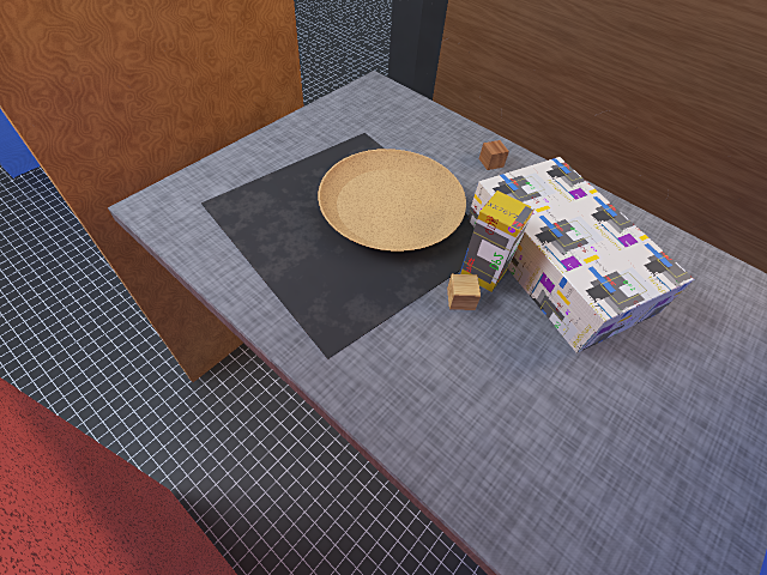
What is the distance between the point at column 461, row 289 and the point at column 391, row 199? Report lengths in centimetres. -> 19.2 centimeters
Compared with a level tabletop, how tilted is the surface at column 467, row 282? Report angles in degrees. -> 0°
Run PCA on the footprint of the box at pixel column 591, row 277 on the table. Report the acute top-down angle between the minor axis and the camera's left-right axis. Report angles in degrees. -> 31°
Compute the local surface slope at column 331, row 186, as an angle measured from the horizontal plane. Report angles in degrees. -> 39°
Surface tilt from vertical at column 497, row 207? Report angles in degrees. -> 90°
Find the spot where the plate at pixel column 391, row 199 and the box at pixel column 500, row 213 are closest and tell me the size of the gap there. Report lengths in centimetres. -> 3.6 centimeters
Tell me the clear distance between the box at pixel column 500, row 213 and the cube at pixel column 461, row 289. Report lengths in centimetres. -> 1.0 centimeters
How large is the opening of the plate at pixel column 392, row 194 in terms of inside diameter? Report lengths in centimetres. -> 19.9 centimeters
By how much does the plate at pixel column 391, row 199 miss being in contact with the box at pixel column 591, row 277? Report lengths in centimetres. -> 0.7 centimeters
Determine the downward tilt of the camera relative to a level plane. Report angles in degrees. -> 54°
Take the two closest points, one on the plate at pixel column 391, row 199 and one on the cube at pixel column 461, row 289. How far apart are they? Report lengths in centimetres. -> 5.3 centimeters
